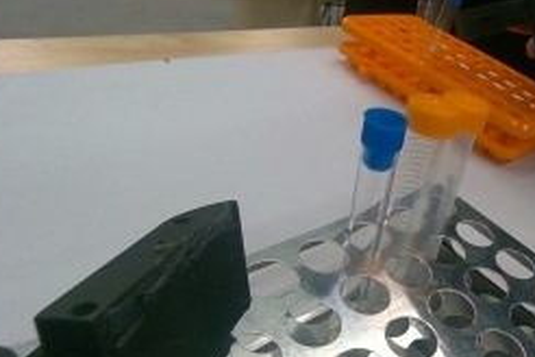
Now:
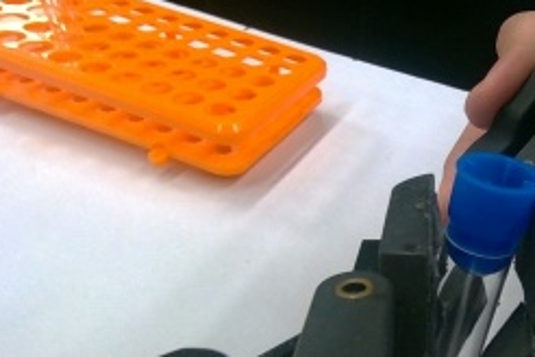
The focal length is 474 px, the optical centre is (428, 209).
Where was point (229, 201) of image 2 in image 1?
[499, 174]
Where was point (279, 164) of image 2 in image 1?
[528, 165]
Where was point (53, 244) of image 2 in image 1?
hidden
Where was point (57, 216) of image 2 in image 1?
hidden
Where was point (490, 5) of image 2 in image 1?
out of view
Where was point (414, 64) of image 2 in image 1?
out of view
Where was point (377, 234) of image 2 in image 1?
out of view
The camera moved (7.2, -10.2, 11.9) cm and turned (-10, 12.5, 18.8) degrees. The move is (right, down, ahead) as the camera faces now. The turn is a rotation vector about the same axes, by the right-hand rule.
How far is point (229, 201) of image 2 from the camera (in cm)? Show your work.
Same point in image 1: (499, 174)
Lens distortion: small
With the camera's turn undone = (499, 174) rotated by (10, -12.5, -18.8) degrees = (368, 86)
Disparity in x = 368 - 229 = 139 px
Pixels from centre = 368 - 428 = -60 px
Depth = (focal length × move right - pixels from centre × move ahead) / disparity = (474 × 7.2 - (-60) × 11.9) / 139 = (3412.8 - (-714)) / 139 = 4126.8 / 139 = 29.7 cm
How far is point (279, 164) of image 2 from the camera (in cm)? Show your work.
Same point in image 1: (528, 165)
Lens distortion: small
With the camera's turn undone = (528, 165) rotated by (10, -12.5, -18.8) degrees = (393, 68)
Disparity in x = 393 - 279 = 114 px
Pixels from centre = 393 - 428 = -35 px
Depth = (focal length × move right - pixels from centre × move ahead) / disparity = (474 × 7.2 - (-35) × 11.9) / 114 = (3412.8 - (-416.5)) / 114 = 3829.3 / 114 = 33.6 cm
